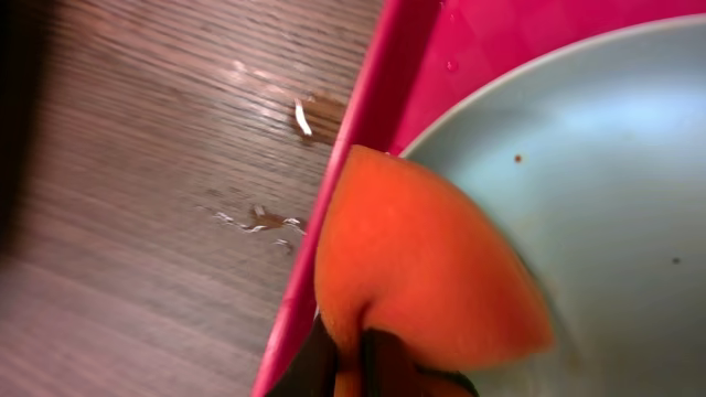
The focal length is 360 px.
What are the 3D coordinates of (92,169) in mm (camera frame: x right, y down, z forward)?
(-102, -12, 138)

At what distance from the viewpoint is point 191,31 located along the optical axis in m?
0.128

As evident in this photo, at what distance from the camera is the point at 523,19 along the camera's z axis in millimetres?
106

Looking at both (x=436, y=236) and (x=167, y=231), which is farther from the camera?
(x=167, y=231)

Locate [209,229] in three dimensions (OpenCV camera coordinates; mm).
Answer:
(-53, 11, 131)

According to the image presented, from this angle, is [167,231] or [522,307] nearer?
[522,307]

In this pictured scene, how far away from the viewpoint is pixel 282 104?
123 mm

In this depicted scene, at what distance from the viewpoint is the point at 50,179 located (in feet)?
0.467

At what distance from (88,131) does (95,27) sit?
0.040 metres

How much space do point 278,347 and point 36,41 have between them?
15.2 centimetres

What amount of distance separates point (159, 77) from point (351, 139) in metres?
0.081

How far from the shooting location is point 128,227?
137mm

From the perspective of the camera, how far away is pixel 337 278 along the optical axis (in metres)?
0.085

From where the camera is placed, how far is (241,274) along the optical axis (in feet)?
0.424

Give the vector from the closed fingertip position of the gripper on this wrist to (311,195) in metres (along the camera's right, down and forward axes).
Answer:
(-0.013, -0.035, 0.028)

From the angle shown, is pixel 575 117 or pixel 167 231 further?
pixel 167 231

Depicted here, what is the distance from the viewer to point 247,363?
0.428 ft

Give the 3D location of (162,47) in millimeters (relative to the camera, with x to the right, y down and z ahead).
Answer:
(-70, -56, 131)

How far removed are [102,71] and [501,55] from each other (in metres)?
0.144

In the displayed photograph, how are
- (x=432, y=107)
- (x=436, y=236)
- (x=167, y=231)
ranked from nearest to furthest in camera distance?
(x=436, y=236) → (x=432, y=107) → (x=167, y=231)

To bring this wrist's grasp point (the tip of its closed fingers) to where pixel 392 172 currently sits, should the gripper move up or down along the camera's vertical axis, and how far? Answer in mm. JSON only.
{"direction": "up", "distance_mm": 41}

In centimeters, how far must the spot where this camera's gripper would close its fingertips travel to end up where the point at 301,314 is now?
2.5

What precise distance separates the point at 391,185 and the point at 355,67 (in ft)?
0.157

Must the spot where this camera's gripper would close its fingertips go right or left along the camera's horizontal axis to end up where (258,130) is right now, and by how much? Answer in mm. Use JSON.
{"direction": "left", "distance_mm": 32}

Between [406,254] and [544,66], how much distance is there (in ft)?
0.206

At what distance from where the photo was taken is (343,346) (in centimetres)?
7.9

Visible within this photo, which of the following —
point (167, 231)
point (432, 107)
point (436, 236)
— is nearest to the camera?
point (436, 236)
